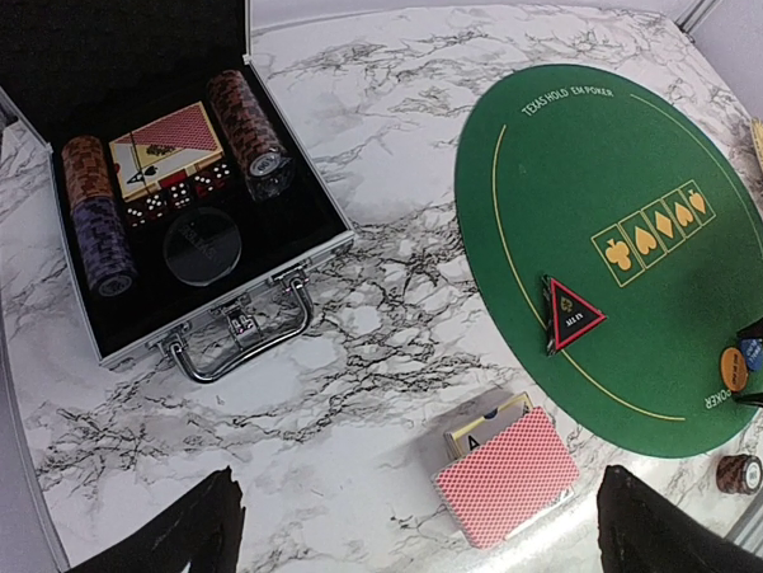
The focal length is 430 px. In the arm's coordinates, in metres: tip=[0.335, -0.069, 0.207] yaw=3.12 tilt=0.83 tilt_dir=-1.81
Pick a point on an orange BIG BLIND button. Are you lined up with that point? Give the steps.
Orange BIG BLIND button: at (734, 369)
Spot straight below the gripper: (353, 459)
Offset right in the image ≈ 0.399 m
Offset up in the image ≈ 0.055 m
Image right, in the arm's axes = (cos(yaw), sin(yaw)) = (cos(3.12), sin(3.12)) = (-1.000, 0.022)
Image up, in the arm's axes = (-sin(yaw), cos(yaw)) = (-0.022, -1.000)
Move = offset right * image right + offset up * image up = 0.399 * (-1.000, 0.022) + 0.055 * (-0.022, -1.000) = (-0.400, -0.046) m
Goal = tip + move = (0.335, -0.069) + (-0.400, -0.046) = (-0.065, -0.115) m
Length of the move = sqrt((-0.400)^2 + (-0.046)^2) = 0.403 m
Lined up (within 0.02 m)? 0.403 >= 0.02, so no
